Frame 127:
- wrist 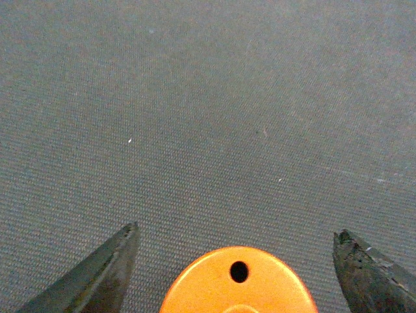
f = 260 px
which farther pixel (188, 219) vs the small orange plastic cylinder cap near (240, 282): pixel (188, 219)
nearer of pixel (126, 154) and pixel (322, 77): pixel (126, 154)
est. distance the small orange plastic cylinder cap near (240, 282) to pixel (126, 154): 12cm
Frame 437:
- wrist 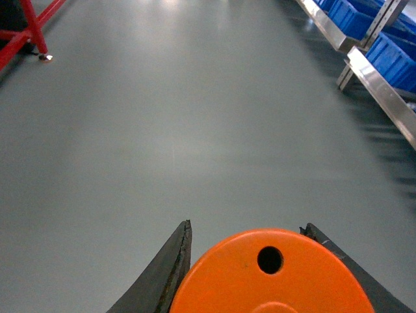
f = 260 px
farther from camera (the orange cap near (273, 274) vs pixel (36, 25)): pixel (36, 25)
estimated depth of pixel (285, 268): 6cm
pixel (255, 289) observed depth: 6cm
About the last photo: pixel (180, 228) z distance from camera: 10cm
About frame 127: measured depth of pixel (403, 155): 18cm
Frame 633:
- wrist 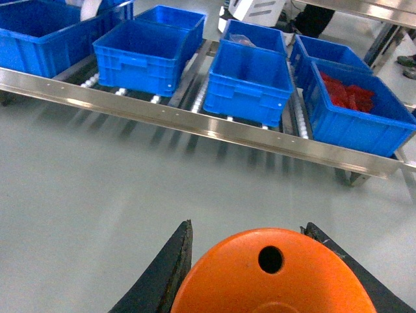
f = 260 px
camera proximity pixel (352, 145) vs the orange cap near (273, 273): the orange cap near (273, 273)
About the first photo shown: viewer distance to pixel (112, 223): 15cm
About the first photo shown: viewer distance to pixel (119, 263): 8cm
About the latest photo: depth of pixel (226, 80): 97cm
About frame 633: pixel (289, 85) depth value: 102cm
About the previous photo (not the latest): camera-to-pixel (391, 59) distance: 149cm
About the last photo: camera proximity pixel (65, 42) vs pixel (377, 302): pixel (377, 302)
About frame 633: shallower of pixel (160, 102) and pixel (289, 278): pixel (289, 278)
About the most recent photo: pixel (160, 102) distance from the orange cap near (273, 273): 112cm
